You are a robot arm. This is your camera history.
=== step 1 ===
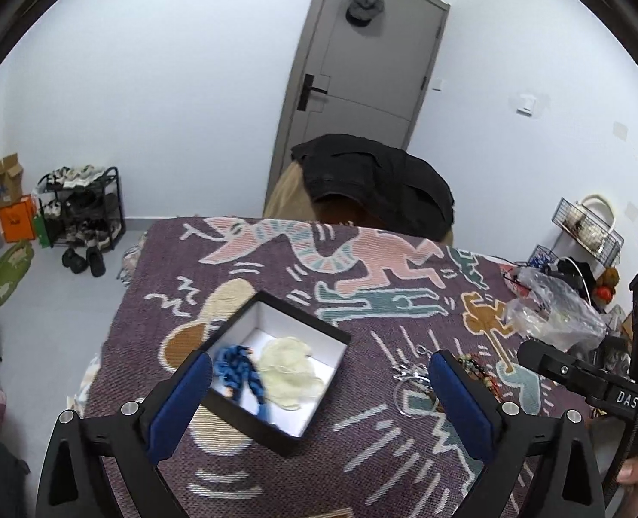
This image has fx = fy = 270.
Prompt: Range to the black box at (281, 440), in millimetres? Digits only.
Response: 157

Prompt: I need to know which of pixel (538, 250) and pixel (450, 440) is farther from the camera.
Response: pixel (538, 250)

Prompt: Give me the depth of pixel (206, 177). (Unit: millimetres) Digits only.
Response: 1526

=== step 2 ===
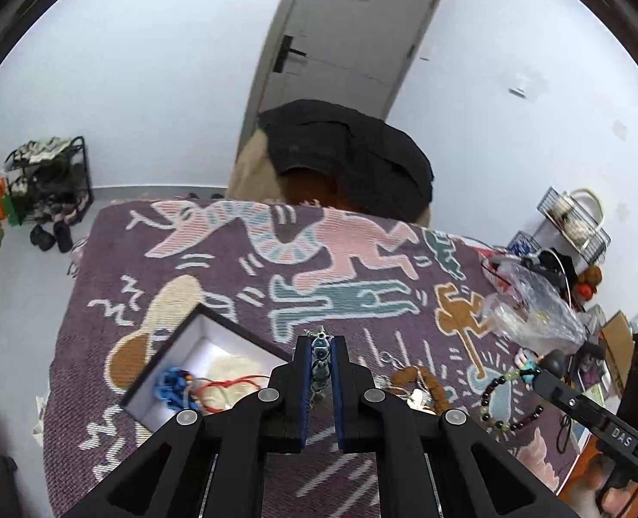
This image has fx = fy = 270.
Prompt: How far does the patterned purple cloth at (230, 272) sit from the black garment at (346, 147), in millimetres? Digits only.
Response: 426

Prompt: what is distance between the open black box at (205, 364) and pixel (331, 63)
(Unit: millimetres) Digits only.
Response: 1619

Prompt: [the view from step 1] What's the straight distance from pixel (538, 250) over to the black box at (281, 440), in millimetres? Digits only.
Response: 955

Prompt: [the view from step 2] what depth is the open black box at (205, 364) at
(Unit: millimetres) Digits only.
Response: 226

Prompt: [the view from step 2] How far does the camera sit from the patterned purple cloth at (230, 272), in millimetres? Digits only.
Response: 324

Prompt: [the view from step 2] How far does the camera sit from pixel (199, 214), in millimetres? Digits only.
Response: 354

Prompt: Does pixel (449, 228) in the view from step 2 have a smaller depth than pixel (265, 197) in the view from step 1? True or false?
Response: True

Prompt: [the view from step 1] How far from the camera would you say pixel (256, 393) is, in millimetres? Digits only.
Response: 202

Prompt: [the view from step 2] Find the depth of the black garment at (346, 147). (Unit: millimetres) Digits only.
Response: 590

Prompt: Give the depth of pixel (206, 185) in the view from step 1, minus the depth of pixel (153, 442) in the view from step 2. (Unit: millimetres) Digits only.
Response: 1509

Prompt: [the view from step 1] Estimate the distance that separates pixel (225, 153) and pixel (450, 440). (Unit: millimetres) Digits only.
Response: 1677

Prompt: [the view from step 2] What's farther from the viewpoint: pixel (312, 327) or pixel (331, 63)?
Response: pixel (331, 63)

